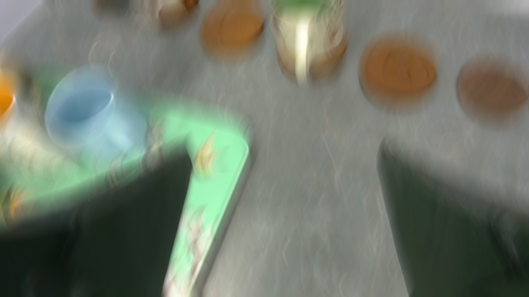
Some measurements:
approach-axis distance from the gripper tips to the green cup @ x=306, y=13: 10.7 inches
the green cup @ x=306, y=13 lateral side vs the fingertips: right
